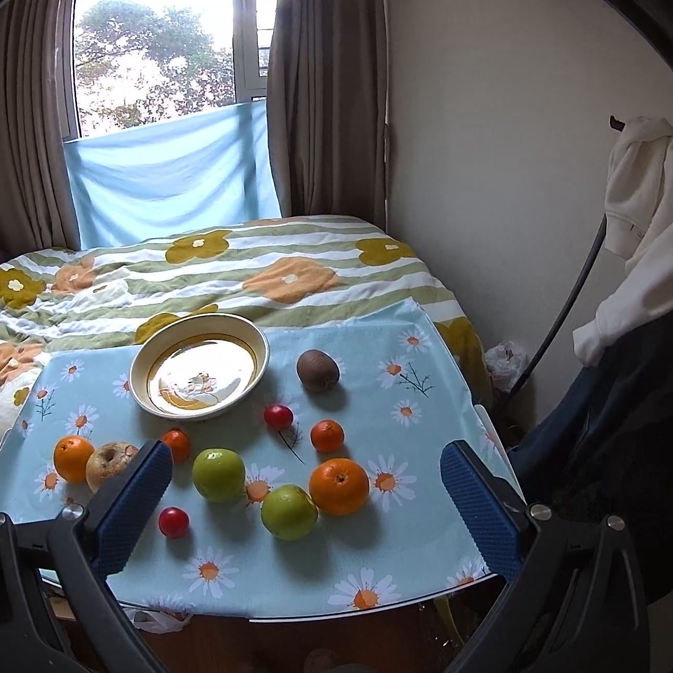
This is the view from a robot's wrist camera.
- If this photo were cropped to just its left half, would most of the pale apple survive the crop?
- yes
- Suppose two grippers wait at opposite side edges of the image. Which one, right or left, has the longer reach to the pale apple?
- right
